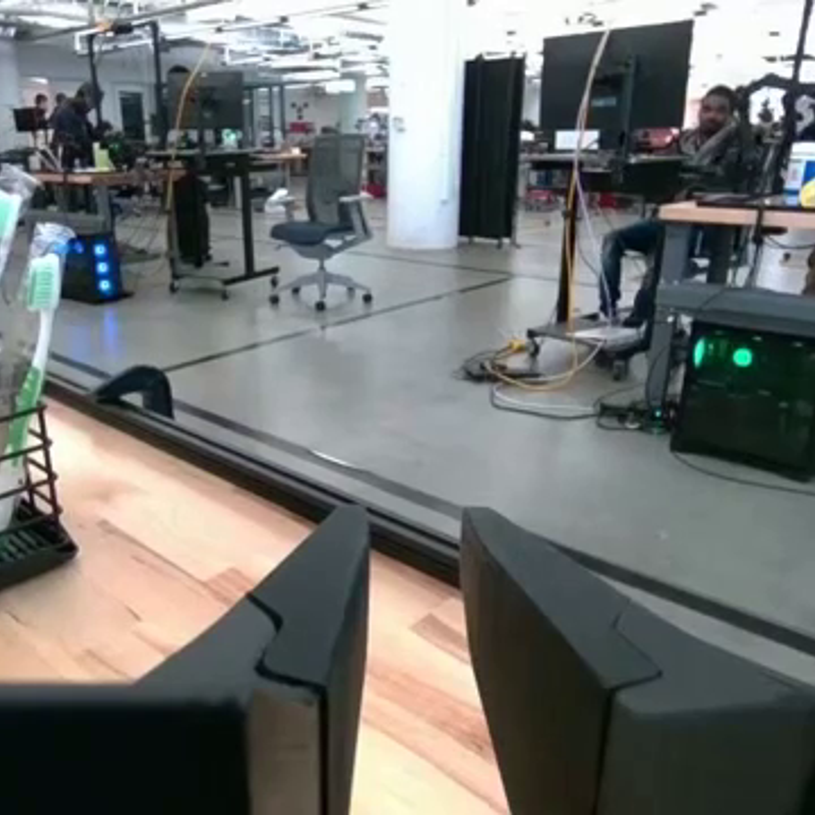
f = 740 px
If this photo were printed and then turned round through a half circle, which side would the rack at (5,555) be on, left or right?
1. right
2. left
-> 1
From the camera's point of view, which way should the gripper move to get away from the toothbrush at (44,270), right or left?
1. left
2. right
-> 2
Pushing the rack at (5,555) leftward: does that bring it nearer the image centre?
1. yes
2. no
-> 2
